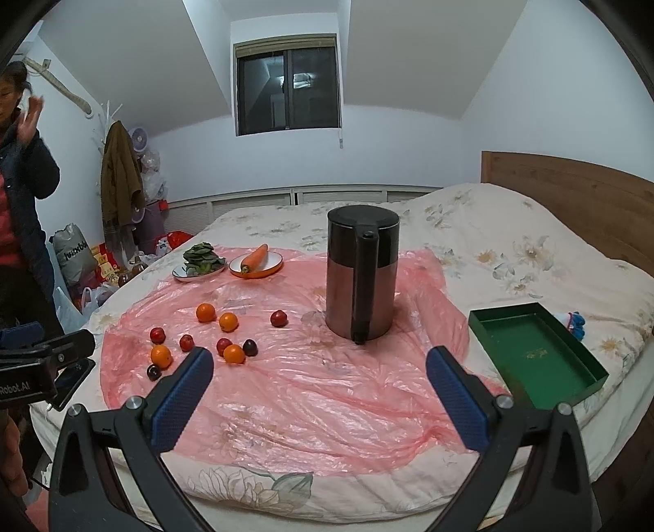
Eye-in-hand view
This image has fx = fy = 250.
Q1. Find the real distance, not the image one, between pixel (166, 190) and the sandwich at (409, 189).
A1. There isn't a sandwich in this view.

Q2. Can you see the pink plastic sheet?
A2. Yes

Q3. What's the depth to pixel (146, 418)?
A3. Somewhere near 0.056 m.

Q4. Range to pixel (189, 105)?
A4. It's about 1.576 m away.

